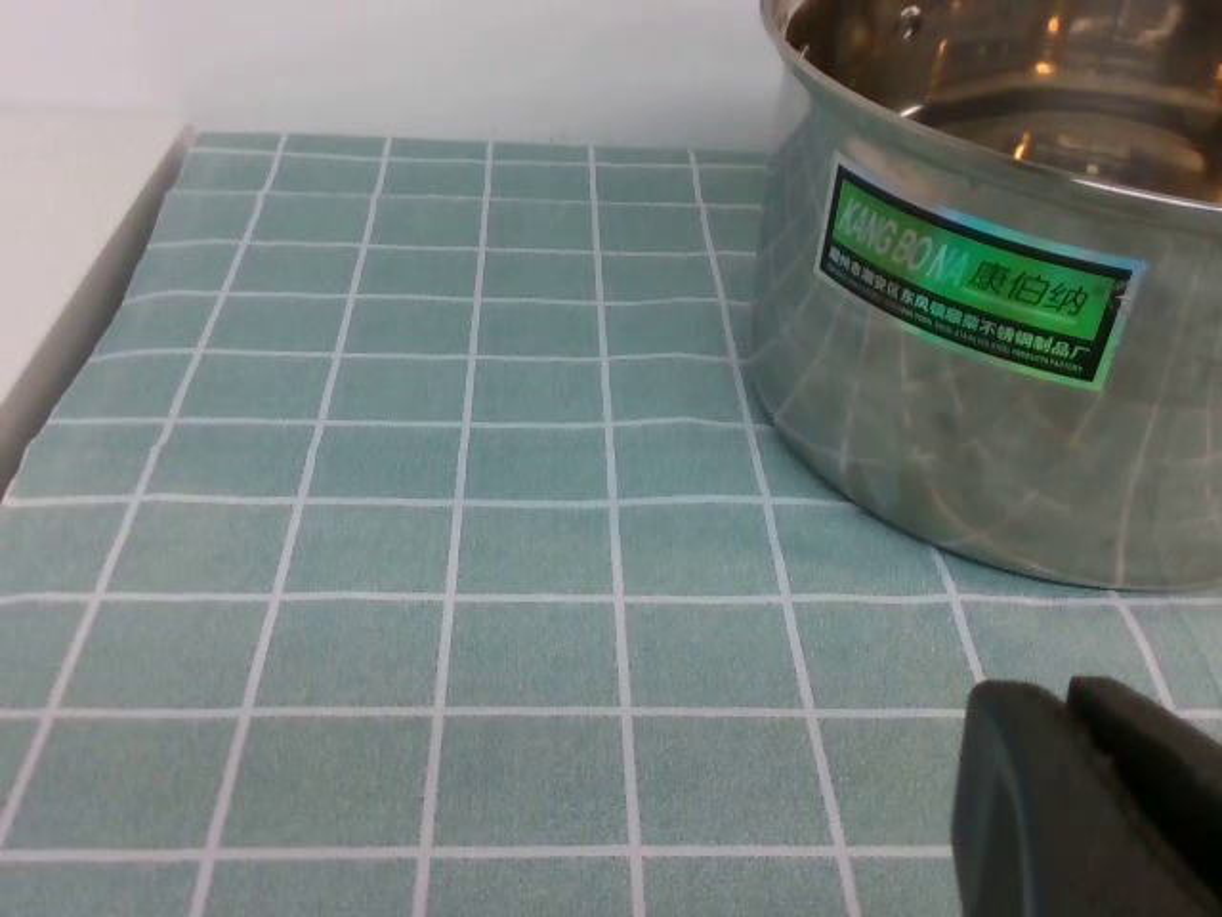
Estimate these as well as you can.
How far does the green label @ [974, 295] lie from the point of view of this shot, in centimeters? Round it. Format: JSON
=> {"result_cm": 30}
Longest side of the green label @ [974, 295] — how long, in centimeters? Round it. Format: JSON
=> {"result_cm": 8}
